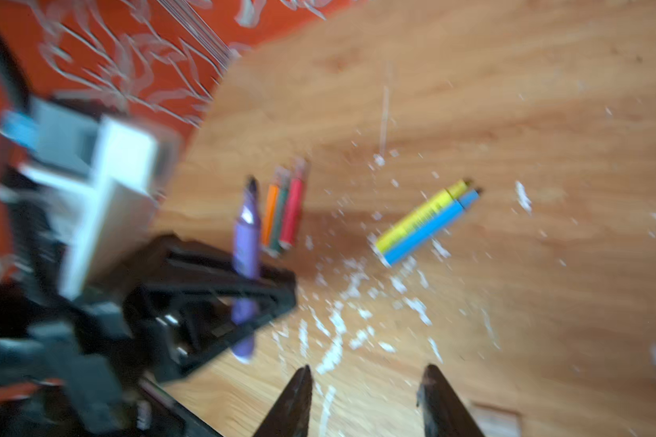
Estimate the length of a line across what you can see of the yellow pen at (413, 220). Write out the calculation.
Physical size ≈ 11.9 cm
Endpoints: (376, 248), (469, 180)
Size in pixels = √((469 − 376)² + (248 − 180)²) = 115 px
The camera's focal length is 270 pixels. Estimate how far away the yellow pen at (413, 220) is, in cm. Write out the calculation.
Distance = focal length × physical size / size in pixels = 270 × 11.9 / 115 = 27.9 cm
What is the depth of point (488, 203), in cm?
26.8
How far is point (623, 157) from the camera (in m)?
0.23
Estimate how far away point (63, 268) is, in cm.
14.5
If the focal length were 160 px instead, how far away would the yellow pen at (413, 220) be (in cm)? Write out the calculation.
Distance = focal length × physical size / size in pixels = 160 × 11.9 / 115 = 16.6 cm
